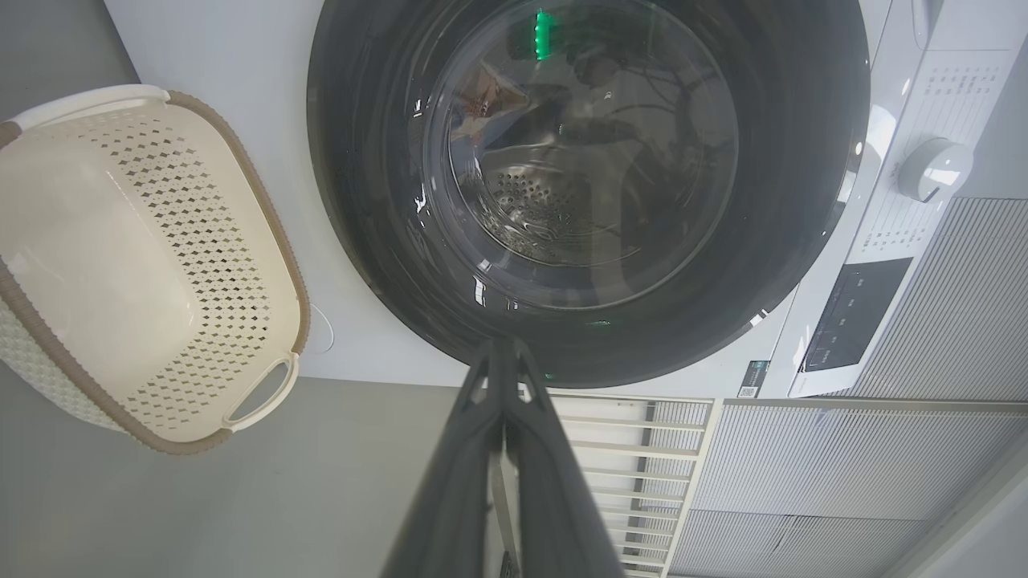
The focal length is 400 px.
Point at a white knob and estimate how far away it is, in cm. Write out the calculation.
Location: (936, 167)
Opposite edges: (920, 201), (950, 141)
Span in the image = sqrt((950 - 920)^2 + (201 - 141)^2) = 67 px
Real span: about 4.7 cm
Distance from the camera = focal length * real span / span in the image = 400 * 4.7 / 67 = 28.1 cm
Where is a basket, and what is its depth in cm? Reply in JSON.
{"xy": [155, 298], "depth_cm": 39.7}
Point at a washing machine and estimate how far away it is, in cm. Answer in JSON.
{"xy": [583, 175], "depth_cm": 37.3}
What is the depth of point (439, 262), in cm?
39.3
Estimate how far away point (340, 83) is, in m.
0.305
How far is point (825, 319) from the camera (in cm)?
39.4
